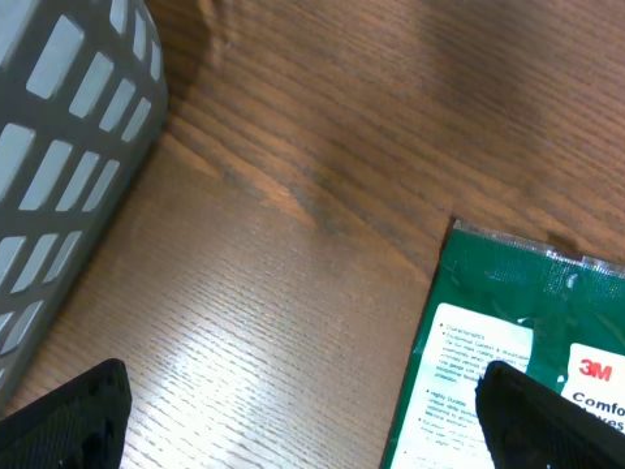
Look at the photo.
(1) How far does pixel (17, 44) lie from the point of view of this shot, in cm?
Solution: 10.3 cm
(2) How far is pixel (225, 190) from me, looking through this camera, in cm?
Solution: 23.5 cm
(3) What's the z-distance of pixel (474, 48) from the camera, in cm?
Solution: 23.5 cm
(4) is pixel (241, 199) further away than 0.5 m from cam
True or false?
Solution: false
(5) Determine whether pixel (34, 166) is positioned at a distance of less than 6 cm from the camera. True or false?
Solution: false
